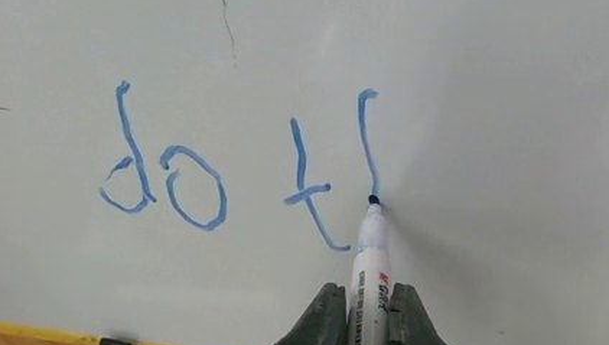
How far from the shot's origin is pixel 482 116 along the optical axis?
0.548 feet

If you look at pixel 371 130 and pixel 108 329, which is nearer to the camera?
pixel 371 130

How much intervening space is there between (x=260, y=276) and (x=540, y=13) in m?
0.130

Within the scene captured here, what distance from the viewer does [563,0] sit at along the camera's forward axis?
146mm

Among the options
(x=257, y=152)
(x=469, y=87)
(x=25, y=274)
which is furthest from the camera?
(x=25, y=274)

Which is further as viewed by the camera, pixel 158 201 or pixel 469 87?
pixel 158 201

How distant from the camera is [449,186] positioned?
18.1cm

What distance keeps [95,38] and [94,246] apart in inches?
3.20

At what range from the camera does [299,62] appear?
0.177 meters

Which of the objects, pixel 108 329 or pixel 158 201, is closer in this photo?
pixel 158 201

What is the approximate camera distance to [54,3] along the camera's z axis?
0.193 metres

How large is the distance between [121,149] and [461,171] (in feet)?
0.361

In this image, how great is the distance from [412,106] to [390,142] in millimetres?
13

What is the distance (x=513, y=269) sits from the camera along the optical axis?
18.8 centimetres

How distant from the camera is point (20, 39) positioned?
0.203 m

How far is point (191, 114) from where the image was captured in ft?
0.650

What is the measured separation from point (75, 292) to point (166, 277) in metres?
0.043

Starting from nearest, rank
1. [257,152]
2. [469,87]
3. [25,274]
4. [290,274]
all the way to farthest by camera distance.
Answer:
1. [469,87]
2. [257,152]
3. [290,274]
4. [25,274]

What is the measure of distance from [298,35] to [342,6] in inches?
0.61

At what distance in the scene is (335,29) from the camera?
16.9 centimetres

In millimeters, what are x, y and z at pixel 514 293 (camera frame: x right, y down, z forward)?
(68, 39, 193)

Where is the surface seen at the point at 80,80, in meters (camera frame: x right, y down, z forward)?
(-0.067, -0.028, 0.204)

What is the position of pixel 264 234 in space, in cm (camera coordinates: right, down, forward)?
(-1.3, 2.1, 21.3)
